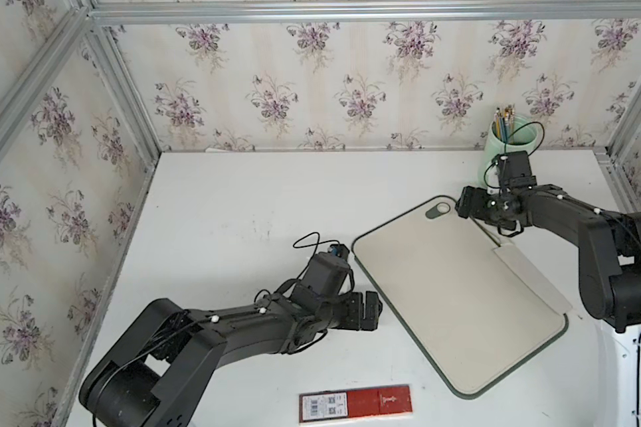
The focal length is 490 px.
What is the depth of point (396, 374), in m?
0.875
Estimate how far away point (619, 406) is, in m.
0.633
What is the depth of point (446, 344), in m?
0.899
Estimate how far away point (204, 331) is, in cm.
50.1
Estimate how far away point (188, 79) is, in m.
1.123
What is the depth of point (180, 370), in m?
0.464
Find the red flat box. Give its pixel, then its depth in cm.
(343, 404), 82.4 cm
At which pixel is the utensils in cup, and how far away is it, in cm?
(504, 119), 104.9 cm
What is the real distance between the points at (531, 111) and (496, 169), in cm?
35.3
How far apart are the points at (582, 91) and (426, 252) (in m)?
0.550
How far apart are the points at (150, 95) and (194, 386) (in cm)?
87.7
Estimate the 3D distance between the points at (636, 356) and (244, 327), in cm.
48.6
